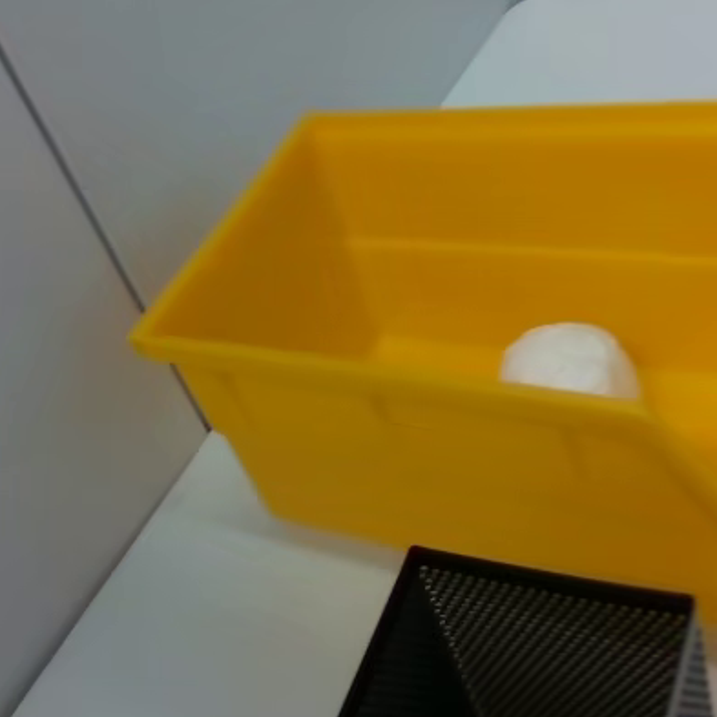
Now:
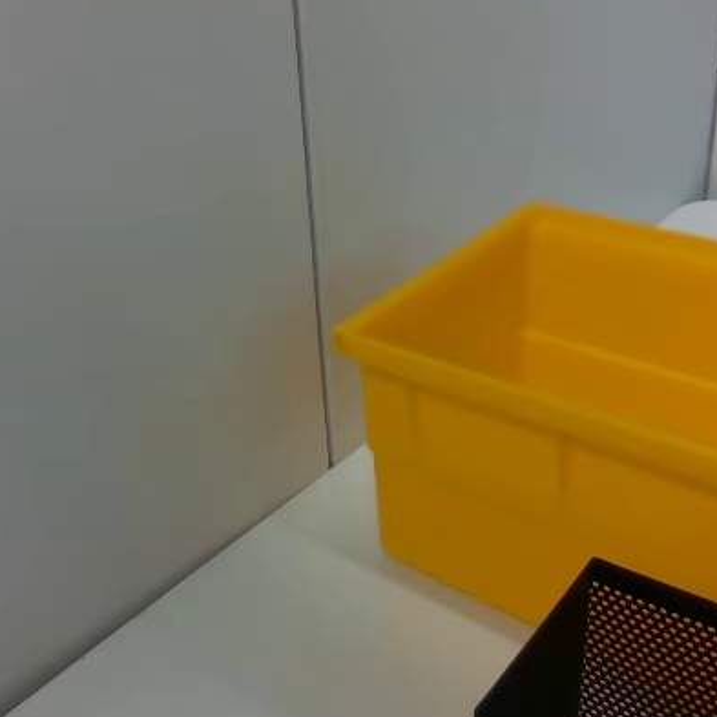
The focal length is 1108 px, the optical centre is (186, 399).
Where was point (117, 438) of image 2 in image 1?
out of view
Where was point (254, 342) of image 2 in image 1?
[72, 353]
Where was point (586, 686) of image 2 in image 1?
[457, 654]
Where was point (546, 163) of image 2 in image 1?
[337, 34]
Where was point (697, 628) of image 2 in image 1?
[530, 592]
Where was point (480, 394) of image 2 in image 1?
[283, 372]
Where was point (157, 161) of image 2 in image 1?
out of view
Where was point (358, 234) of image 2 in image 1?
[147, 199]
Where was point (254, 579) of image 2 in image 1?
[154, 582]
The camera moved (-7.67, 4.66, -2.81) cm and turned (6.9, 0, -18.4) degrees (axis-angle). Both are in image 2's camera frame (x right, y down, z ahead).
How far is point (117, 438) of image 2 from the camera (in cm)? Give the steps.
In image 1: out of view, so can't triangulate
Estimated depth ~ 44.4 cm
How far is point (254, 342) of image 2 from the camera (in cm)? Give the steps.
In image 1: (72, 353)
Lens distortion: small
With the camera's turn undone = (72, 353) rotated by (-6.9, 0, 18.4) degrees = (71, 451)
Disparity in x = 71 - 254 = -183 px
Pixels from centre = 71 - 186 = -115 px
Depth = (focal length * move right - pixels from centre * move ahead) / disparity = (1108 * (-7.67) - (-115) * (-2.81)) / (-183) = (-8498.36 - 323.15) / (-183) = -8821.51 / (-183) = 48.2 cm
